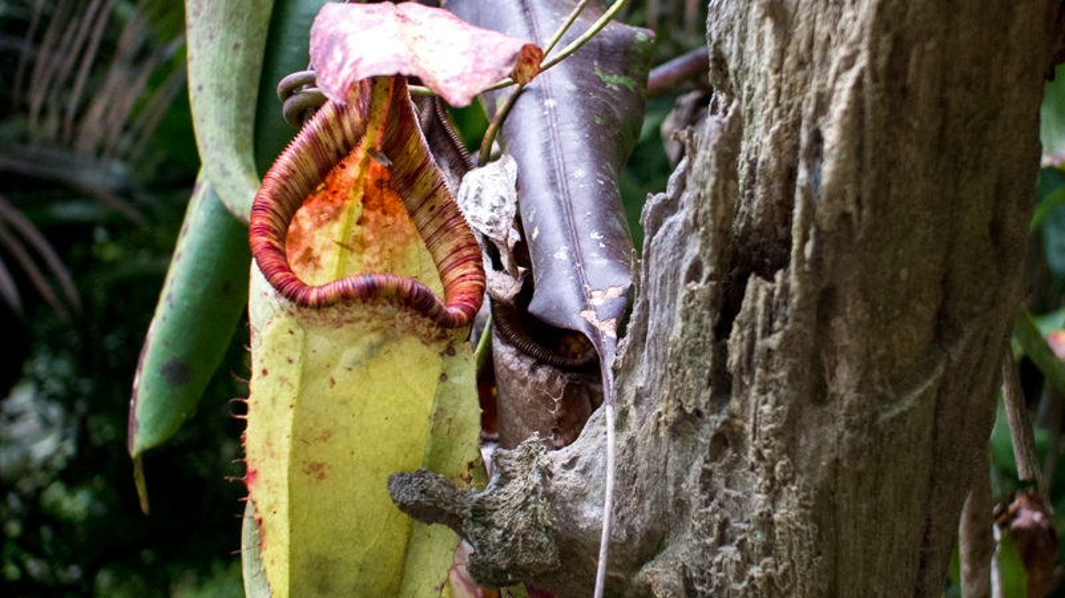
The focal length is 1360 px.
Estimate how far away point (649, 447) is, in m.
0.42
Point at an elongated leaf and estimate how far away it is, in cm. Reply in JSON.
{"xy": [549, 117], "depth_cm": 53.3}
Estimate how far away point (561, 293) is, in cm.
47.3
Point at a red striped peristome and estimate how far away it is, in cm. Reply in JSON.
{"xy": [407, 185], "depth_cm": 49.0}
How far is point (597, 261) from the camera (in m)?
0.48
